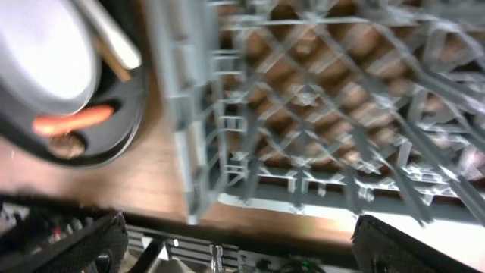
If you ran np.flipud on the photo, which side would the carrot appear on, left or right? -> Left.
Say someone nudges the carrot straight away from the middle of the picture. Would it slide left or right? -> Left.
